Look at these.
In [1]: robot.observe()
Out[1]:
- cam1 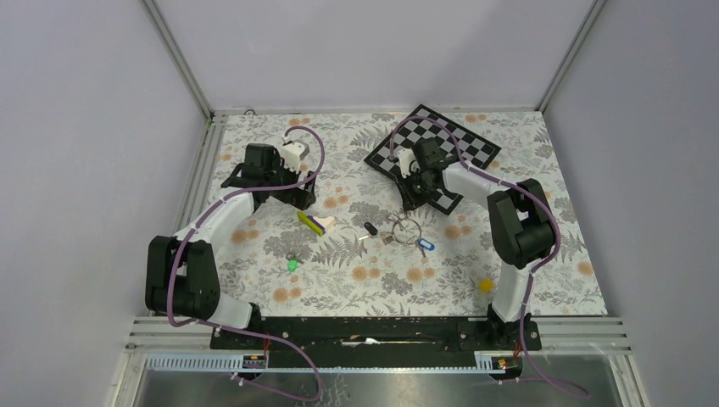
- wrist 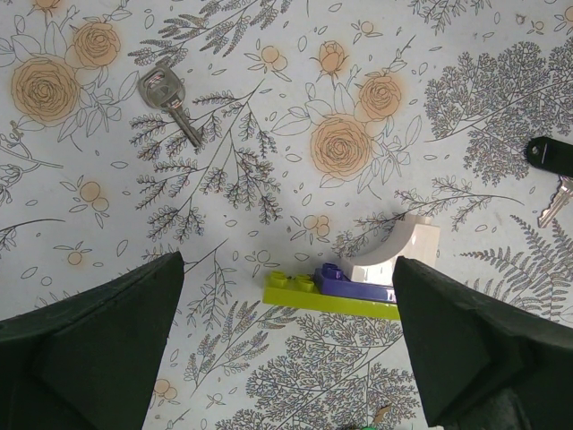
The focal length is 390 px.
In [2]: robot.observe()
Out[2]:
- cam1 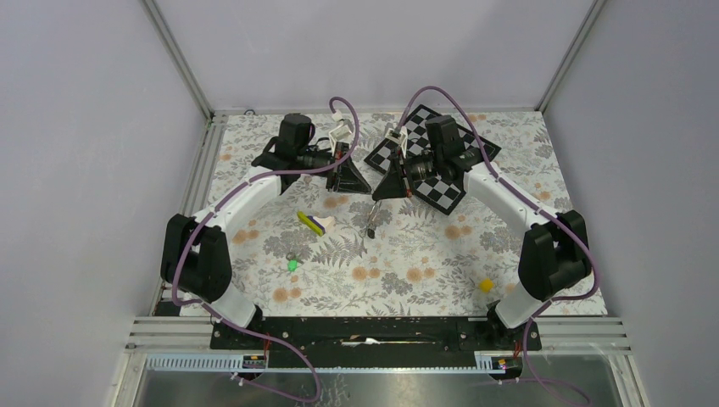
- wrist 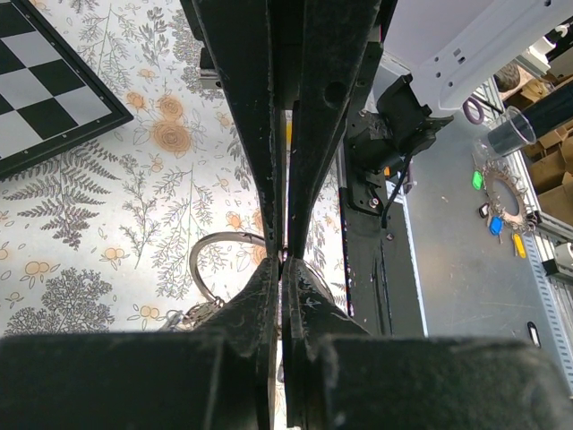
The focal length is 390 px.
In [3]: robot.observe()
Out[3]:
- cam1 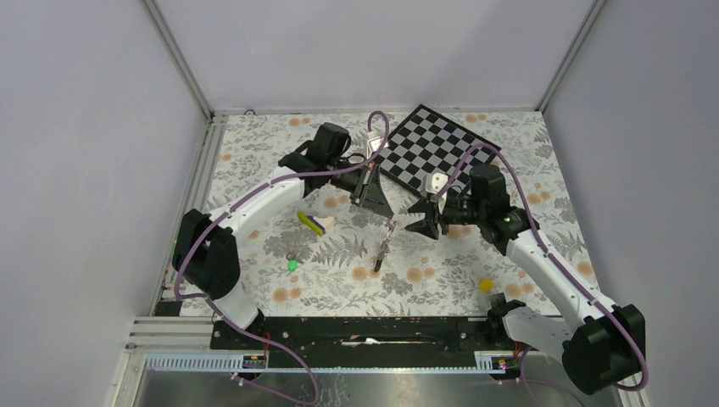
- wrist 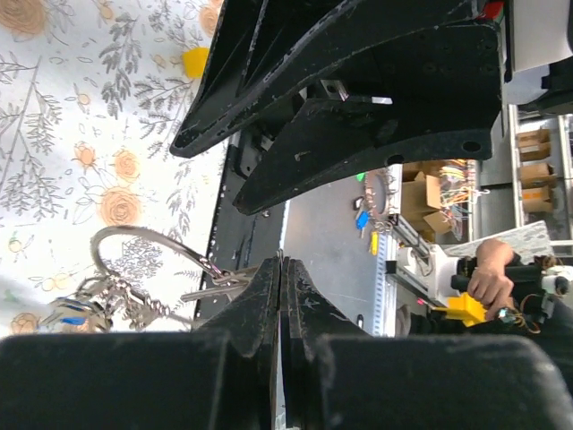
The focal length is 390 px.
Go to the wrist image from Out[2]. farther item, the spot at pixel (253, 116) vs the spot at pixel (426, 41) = The spot at pixel (426, 41)
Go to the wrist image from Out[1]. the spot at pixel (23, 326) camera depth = 0.080 m
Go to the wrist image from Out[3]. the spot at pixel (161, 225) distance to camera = 0.378 m
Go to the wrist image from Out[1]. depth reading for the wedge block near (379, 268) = 0.218 m
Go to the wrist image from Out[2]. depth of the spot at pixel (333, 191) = 0.536 m
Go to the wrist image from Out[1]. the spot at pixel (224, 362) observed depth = 0.248 m
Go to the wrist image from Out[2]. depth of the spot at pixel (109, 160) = 0.385 m
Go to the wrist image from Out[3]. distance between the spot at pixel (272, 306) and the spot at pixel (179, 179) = 0.332 m
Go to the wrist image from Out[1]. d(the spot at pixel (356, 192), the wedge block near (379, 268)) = 0.054 m
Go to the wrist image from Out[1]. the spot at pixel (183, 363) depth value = 0.246 m
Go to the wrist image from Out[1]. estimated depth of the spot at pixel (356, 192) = 0.248 m
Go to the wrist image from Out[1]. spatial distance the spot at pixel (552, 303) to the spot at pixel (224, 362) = 0.228 m
